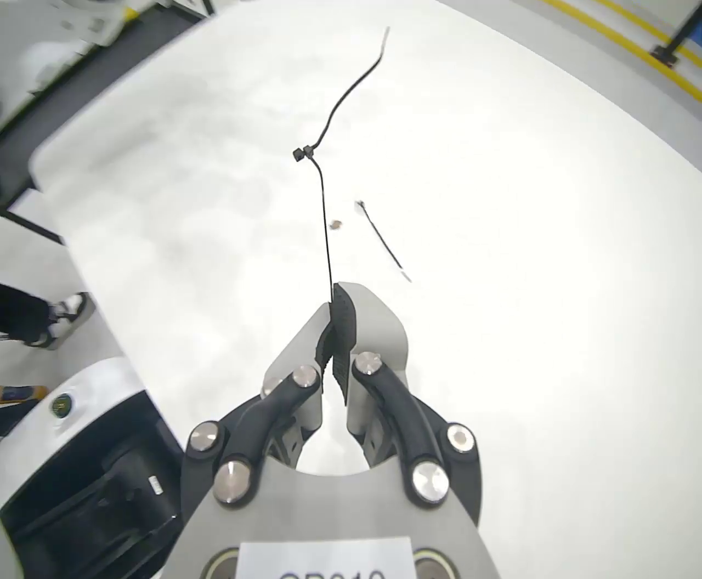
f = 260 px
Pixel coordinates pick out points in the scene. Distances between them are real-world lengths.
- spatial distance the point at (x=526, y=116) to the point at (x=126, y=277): 19in.
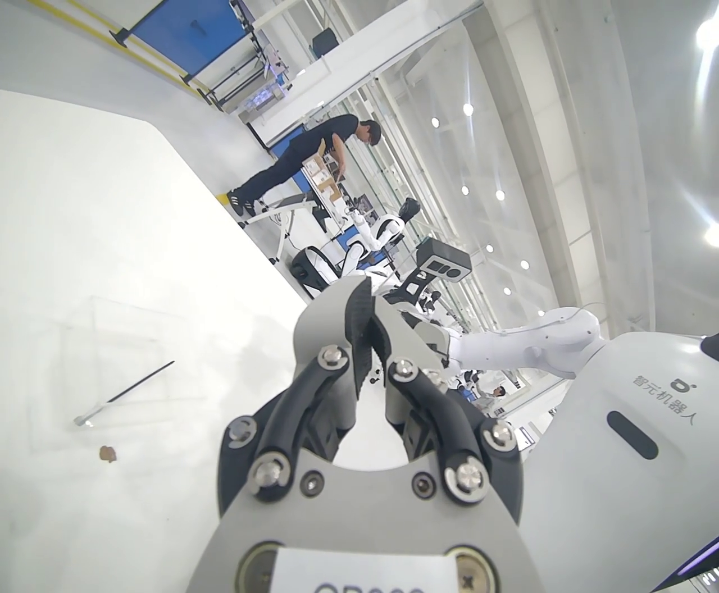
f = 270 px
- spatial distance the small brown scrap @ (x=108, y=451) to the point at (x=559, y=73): 186in.
